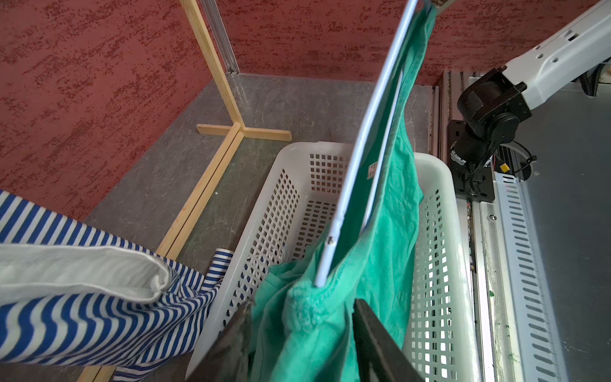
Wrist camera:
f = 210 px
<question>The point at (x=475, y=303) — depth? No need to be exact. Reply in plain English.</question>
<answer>The depth at the point at (x=475, y=303) is 30 cm.</answer>
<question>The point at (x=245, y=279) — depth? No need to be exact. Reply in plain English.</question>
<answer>The depth at the point at (x=245, y=279) is 28 cm.</answer>
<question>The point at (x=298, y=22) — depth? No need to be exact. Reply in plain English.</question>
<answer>The depth at the point at (x=298, y=22) is 65 cm.</answer>
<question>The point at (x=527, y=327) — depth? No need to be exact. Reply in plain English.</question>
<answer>The depth at the point at (x=527, y=327) is 28 cm.</answer>
